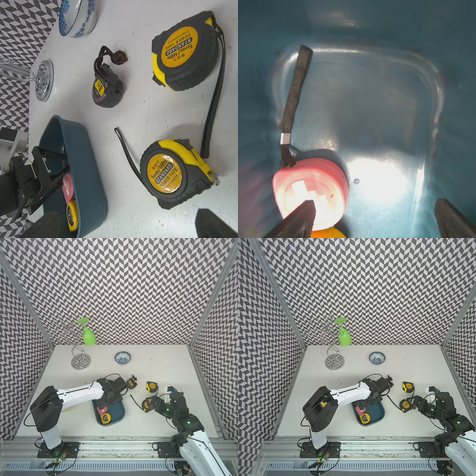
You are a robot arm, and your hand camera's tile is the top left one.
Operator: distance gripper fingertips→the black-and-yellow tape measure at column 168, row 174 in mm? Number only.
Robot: 75
